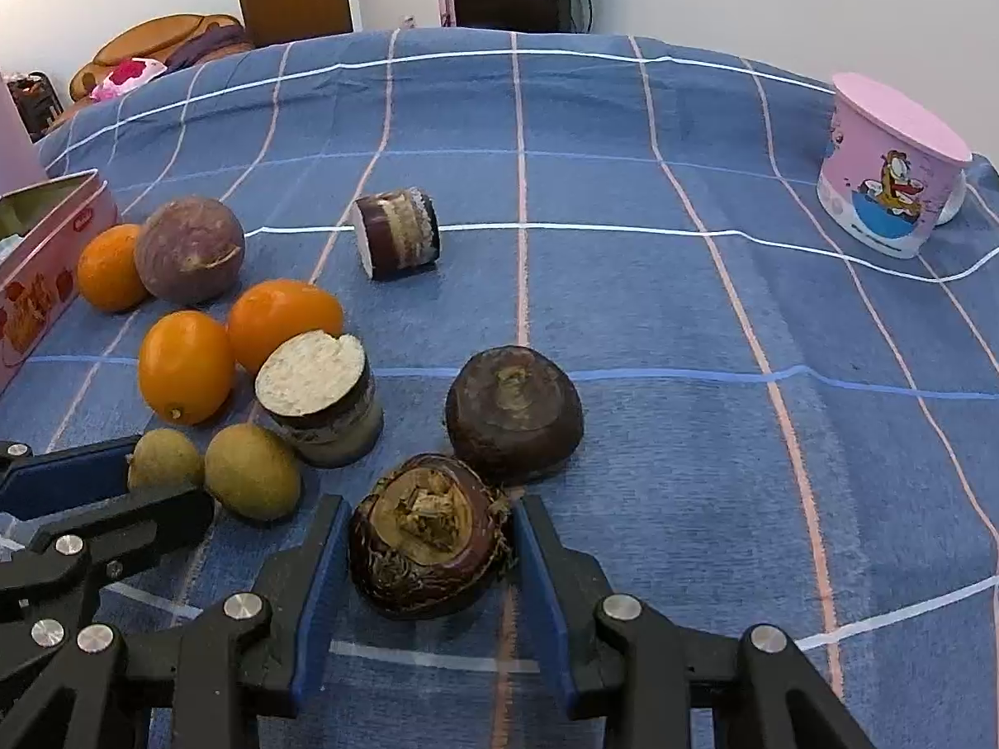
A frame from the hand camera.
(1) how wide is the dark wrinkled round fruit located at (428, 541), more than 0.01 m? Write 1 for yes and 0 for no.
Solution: 1
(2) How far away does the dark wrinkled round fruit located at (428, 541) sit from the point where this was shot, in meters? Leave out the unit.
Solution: 0.105
